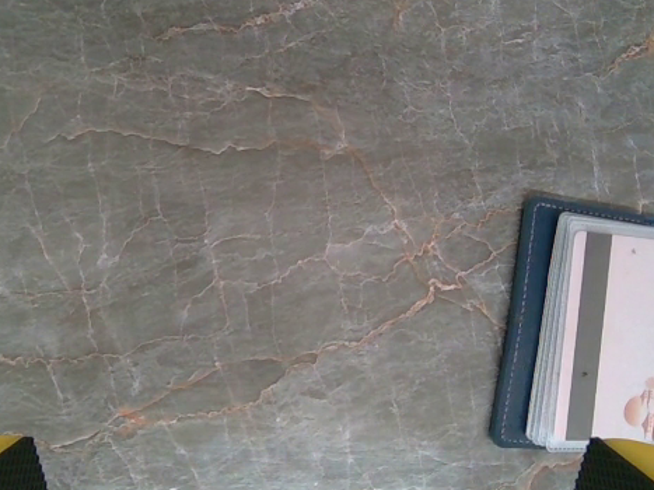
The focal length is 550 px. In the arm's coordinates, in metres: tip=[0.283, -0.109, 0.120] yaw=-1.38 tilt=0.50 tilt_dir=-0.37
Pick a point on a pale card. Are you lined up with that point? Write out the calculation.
Pale card: at (623, 336)
Where the gripper would land: (226, 347)
Error right in the image ≈ 0.164 m
Error up in the image ≈ -0.003 m
Image right, in the arm's axes = (cos(yaw), sin(yaw)) = (cos(-1.38), sin(-1.38)) = (0.190, -0.982)
Image up, in the arm's axes = (-sin(yaw), cos(yaw)) = (0.982, 0.190)
Move = error right × image right + error up × image up = 0.164 × (0.190, -0.982) + (-0.003) × (0.982, 0.190) = (0.028, -0.162) m
Goal = tip + move = (0.283, -0.109) + (0.028, -0.162) = (0.311, -0.271) m
Length of the move = √(0.028² + (-0.162)²) = 0.164 m
Lined up (within 0.02 m)? 0.164 ≥ 0.02, so no
